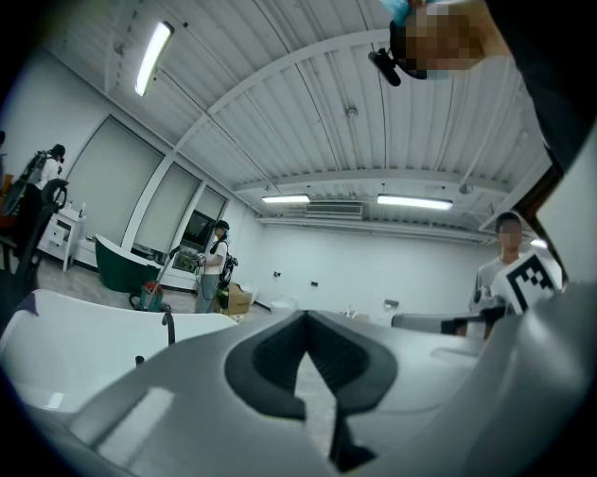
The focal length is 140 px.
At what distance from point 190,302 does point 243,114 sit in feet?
10.47

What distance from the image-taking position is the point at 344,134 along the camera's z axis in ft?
4.78

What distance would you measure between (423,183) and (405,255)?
5.306ft

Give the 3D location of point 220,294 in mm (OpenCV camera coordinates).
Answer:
(-1086, 780, 1786)

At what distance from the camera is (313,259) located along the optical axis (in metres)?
3.38

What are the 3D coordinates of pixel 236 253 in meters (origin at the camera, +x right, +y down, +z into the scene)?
(-1.676, 0.406, 3.652)

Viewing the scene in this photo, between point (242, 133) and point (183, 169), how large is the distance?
1.70 metres

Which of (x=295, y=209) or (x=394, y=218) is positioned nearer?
(x=394, y=218)

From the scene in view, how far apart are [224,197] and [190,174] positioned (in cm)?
99.7

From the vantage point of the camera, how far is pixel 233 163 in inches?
97.05

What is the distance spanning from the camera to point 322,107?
1.20m

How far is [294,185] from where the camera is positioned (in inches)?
94.85

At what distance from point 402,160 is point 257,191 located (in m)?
2.92

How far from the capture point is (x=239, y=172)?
8.888 feet

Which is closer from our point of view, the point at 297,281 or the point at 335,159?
the point at 335,159

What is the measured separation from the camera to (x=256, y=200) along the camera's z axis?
3714 millimetres

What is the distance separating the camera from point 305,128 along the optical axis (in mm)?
1516

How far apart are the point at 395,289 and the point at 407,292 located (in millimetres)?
256

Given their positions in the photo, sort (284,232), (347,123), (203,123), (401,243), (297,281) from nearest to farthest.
(347,123) < (203,123) < (401,243) < (297,281) < (284,232)

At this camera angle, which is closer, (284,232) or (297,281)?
(297,281)

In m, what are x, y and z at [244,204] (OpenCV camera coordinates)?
(-1.493, -0.944, 3.767)

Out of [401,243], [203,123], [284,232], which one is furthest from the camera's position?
[284,232]

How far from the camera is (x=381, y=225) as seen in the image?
252.9 centimetres
